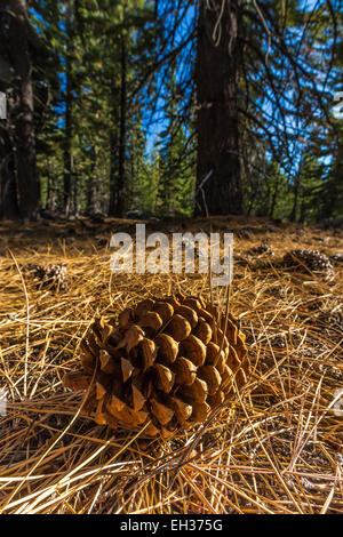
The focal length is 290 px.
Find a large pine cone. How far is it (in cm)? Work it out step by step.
Pixel: (160, 366)
Edge pixels: (66, 386), (242, 343)
Size in the image = √((242 − 66)² + (386 − 343)²) = 181 px
True size ≈ 17.0 cm
Depth = focal length × true size ÷ size in the image = 290 × 17.0 ÷ 181 = 27.2 cm
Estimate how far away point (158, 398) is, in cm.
26.5
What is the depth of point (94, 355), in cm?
27.2
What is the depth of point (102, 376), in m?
0.267
